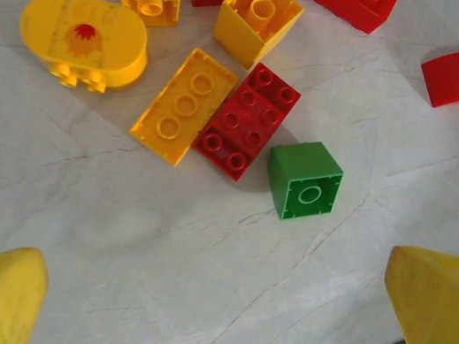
1. From the gripper's fingertips, is the yellow brick near 179,112 at most 50 millimetres away in a straight line? (yes/no)
No.
2. Direction to move the green cube near 304,174 so it's aligned with the gripper (right/left, image frame)?
Left.
3. Compared with the green cube near 304,174, is the yellow brick near 179,112 down or up in the picture?
Up.
